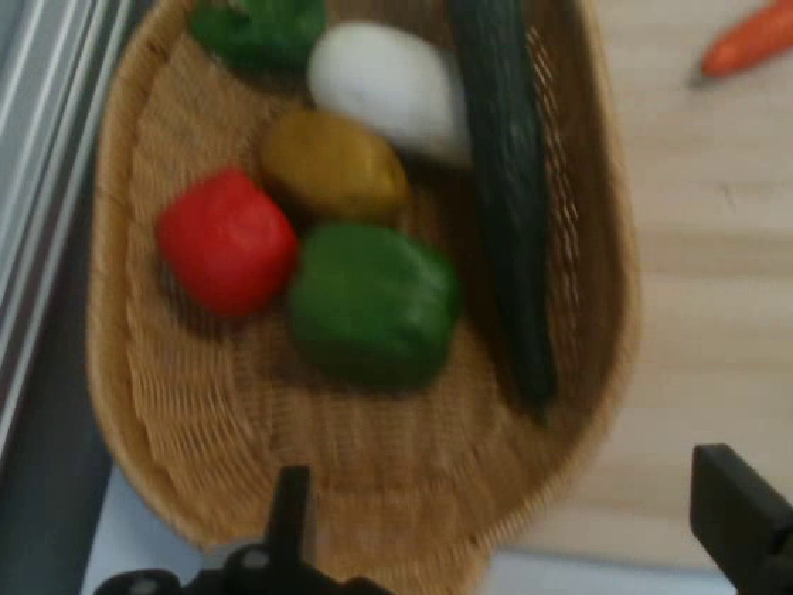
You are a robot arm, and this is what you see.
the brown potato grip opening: 52 mm
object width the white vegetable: 55 mm
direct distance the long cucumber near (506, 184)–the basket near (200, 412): 195 mm
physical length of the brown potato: 85 mm
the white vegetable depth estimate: 447 mm
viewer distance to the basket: 450 mm
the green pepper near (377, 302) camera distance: 408 mm
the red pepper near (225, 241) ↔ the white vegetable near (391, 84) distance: 120 mm
